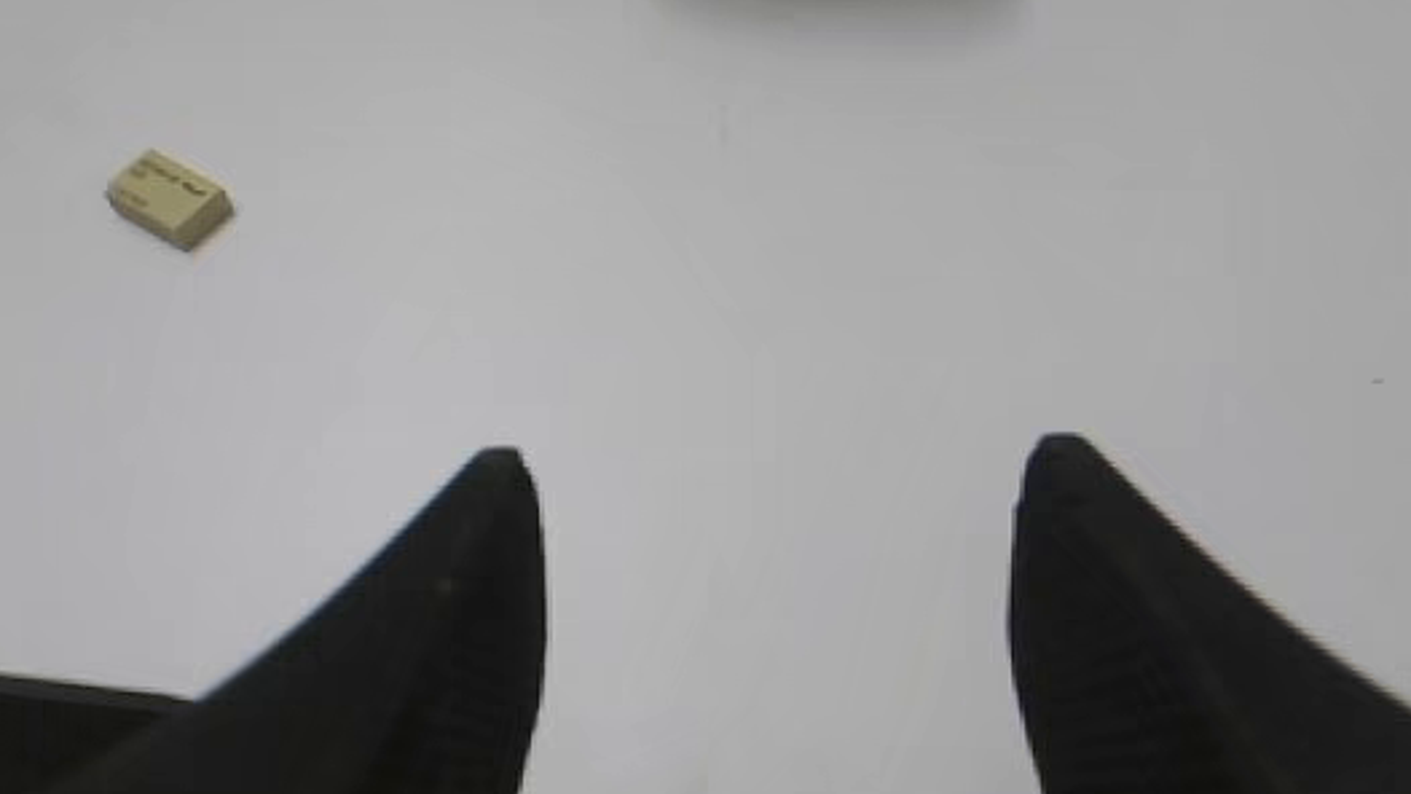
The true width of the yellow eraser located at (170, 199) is 2.3 cm.
